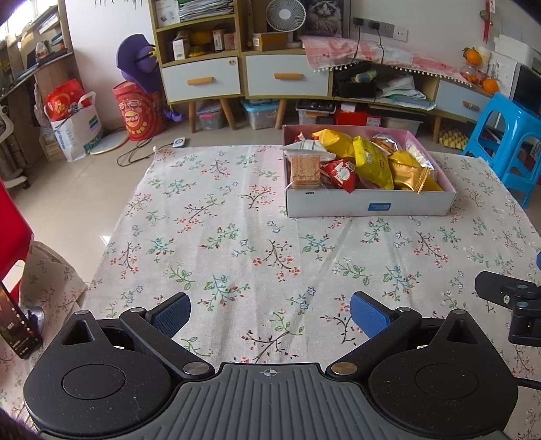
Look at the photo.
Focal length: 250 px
Input: If I'm looking through this camera, how far away is pixel <158, 218> (inches)?
Output: approximately 14 inches
Input: If I drew a straight line from pixel <204, 210> to pixel <449, 212>, how long would it be (inches)?
Output: approximately 15 inches
Input: I want to know how far pixel <107, 155> is from pixel <386, 105>. I need it in inches.
Output: approximately 60 inches
Input: In this image, is pixel <107, 155> over 21 inches away from the camera? (yes/no)
Output: yes
Input: how much further is pixel <126, 150> than pixel <386, 105> from the cam
I need it in inches.
Output: approximately 8 inches
Input: 6 inches — is pixel <449, 212> closer than that to the camera? (yes/no)
Output: no
Input: Depth of pixel <204, 210> from the viewer (inches)?
Output: approximately 14 inches
Input: I want to know how far pixel <339, 123> is from the camera. I need it in inches.
Output: approximately 43 inches
